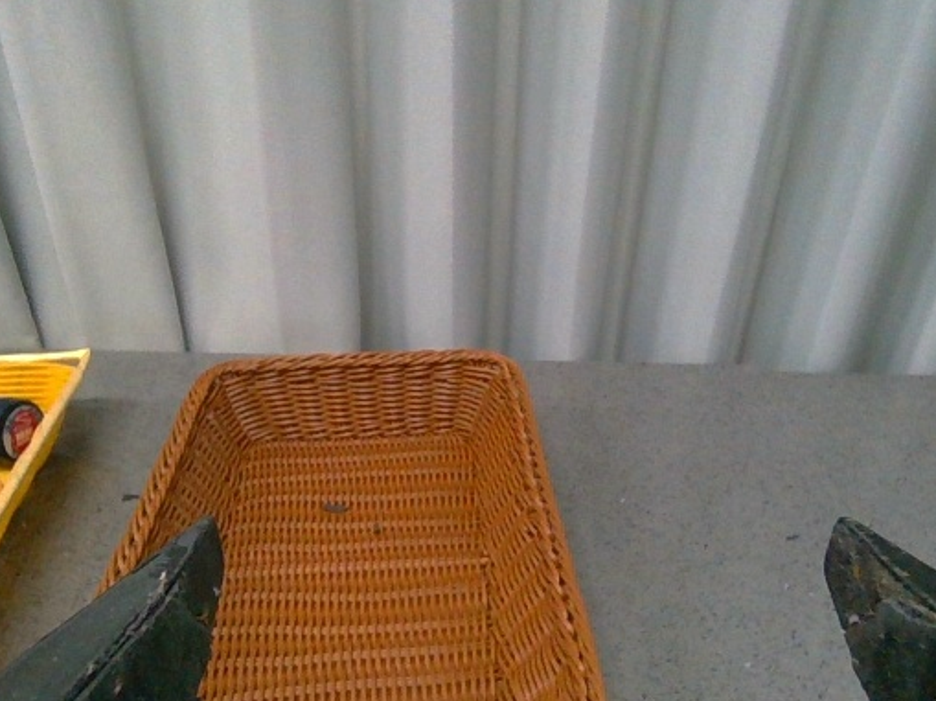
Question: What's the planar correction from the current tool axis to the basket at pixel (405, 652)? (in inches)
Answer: left 1.3 inches and down 10.7 inches

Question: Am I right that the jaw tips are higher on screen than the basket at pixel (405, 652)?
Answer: yes

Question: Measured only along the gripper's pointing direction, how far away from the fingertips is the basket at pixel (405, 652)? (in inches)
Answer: approximately 7.9 inches

